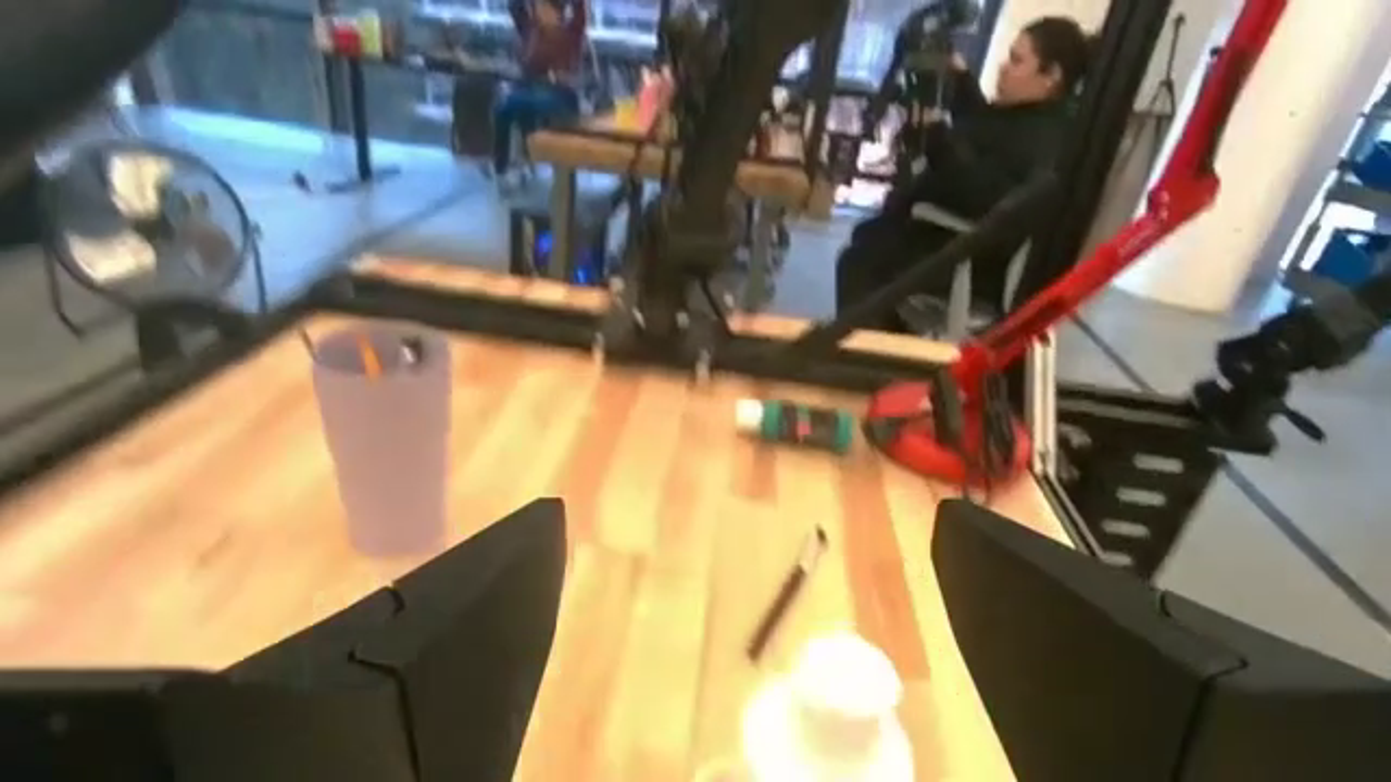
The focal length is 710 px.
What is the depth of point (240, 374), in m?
0.612
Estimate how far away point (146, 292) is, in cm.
246.3
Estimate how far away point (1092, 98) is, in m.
0.592
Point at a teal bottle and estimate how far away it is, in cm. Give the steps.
Position in the image: (803, 426)
Opposite edges: (736, 414), (854, 433)
Apparent size = sqrt((854 - 736)^2 + (433 - 414)^2) = 120 px
Real size ≈ 10.4 cm
Depth = focal length * real size / apparent size = 710 * 10.4 / 120 = 61.5 cm
